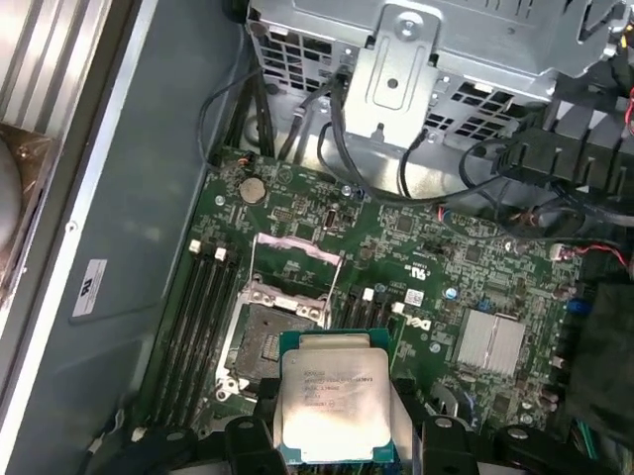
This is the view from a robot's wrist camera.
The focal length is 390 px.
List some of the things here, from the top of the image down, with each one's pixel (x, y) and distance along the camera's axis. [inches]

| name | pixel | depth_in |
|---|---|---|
| silver heat sink | [465, 68] | 9.3 |
| black cable | [206, 105] | 10.9 |
| black cable | [296, 125] | 13.0 |
| black cable | [422, 135] | 12.4 |
| black cable | [265, 137] | 12.9 |
| black cable | [463, 173] | 11.8 |
| black cable | [602, 212] | 8.8 |
| black cable | [519, 232] | 11.9 |
| black RAM slot | [195, 277] | 12.1 |
| black RAM slot | [381, 316] | 11.8 |
| green motherboard | [477, 322] | 11.7 |
| metal CPU socket | [258, 355] | 12.0 |
| black RAM slot | [204, 357] | 11.9 |
| black RAM slot | [183, 365] | 12.1 |

